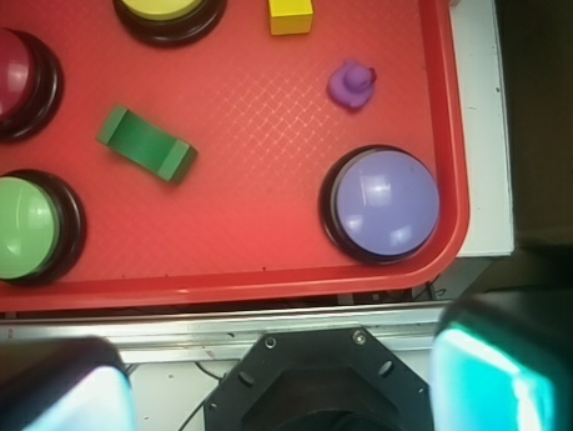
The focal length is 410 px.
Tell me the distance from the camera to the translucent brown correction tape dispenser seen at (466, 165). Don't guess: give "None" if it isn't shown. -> None
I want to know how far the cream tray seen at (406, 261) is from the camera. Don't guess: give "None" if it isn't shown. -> None
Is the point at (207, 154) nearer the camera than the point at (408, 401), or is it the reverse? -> The point at (408, 401).
